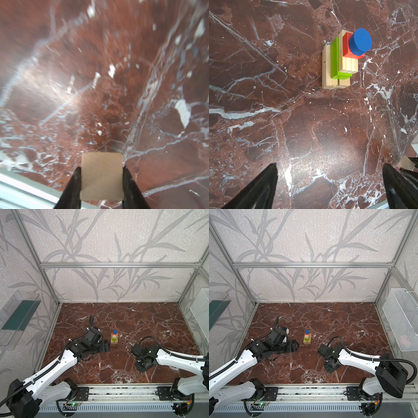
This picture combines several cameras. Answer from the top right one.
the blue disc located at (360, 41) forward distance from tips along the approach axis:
11.8 centimeters
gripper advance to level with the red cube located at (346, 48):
13.0 centimeters
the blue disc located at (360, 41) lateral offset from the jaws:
Right by 4.2 centimeters
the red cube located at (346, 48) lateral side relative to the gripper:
Right
